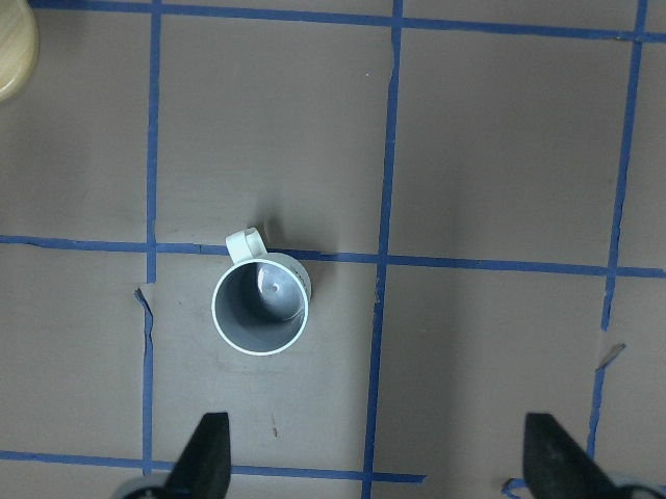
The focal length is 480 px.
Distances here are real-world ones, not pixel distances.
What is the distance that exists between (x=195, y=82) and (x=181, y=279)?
20.2 cm

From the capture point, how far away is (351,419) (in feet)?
1.716

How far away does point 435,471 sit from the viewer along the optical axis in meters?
0.529

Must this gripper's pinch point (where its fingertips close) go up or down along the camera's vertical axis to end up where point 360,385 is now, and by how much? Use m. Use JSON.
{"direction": "down", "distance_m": 0.087}

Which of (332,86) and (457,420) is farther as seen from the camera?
(457,420)

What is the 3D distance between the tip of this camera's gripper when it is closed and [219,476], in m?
0.052

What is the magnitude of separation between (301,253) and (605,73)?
359 millimetres

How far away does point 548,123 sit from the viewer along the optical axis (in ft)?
1.613

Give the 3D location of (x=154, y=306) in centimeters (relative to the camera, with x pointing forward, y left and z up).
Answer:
(51.0, 19.1, -5.8)

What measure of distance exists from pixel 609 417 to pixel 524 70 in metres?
0.381

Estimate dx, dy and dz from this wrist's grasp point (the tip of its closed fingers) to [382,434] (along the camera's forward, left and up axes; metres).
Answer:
(0.364, -0.038, -0.141)

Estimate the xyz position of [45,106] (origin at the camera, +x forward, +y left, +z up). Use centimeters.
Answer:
(48.9, 29.5, 14.7)

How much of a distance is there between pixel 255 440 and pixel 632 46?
56.7cm

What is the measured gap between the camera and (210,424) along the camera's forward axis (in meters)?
0.136

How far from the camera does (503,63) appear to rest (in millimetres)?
486

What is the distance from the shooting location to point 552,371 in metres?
0.518

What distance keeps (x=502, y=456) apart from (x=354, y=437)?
16.3 cm

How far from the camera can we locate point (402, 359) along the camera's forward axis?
0.516m

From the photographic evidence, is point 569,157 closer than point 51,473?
Yes

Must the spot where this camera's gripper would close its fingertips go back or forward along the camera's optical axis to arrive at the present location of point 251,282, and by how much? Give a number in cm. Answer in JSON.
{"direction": "forward", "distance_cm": 33.7}

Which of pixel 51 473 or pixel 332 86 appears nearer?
pixel 332 86

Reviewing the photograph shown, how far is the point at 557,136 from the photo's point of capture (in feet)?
1.617

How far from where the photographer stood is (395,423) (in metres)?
0.523

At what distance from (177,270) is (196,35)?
239 millimetres

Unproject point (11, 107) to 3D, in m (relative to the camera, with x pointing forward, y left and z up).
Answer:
(0.489, 0.329, 0.147)
